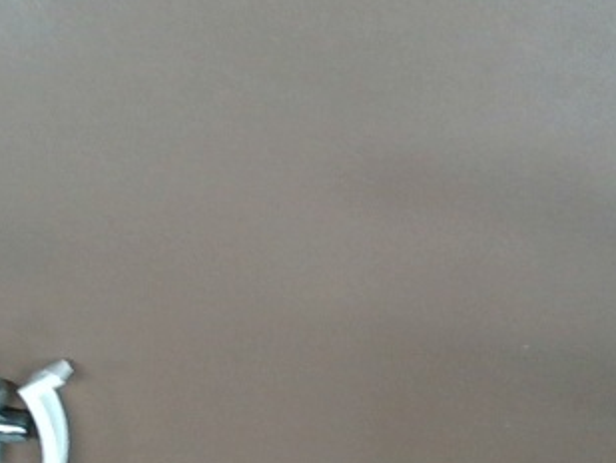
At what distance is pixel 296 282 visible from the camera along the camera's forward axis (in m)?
0.476

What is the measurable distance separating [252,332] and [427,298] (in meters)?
0.112

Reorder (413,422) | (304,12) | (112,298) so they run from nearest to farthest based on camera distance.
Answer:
(304,12) → (112,298) → (413,422)

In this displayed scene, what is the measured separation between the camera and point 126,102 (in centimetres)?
44.7

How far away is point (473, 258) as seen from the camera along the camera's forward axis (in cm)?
48.0

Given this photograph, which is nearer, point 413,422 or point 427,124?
point 427,124

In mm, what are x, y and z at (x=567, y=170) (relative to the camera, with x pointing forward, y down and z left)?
(471, -36, -156)

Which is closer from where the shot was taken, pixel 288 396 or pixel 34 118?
pixel 34 118

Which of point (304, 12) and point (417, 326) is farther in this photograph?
point (417, 326)

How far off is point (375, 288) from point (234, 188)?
10.7 cm

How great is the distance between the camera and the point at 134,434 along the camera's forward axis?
0.493 metres

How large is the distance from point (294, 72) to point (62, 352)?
221 millimetres

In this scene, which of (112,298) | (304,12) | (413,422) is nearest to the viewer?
(304,12)

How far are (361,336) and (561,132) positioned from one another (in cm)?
17.2

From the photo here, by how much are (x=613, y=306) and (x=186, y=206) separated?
0.908 feet

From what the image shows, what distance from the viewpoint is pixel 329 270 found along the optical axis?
47.6cm

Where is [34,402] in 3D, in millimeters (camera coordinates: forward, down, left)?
(457, 103, 165)

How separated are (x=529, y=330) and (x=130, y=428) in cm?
26.5

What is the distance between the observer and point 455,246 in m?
0.478

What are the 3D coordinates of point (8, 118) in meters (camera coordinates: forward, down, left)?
(0.445, -0.063, 0.170)

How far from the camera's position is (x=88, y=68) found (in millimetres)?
442

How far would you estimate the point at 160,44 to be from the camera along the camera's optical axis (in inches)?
17.37

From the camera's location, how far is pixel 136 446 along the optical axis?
495 mm
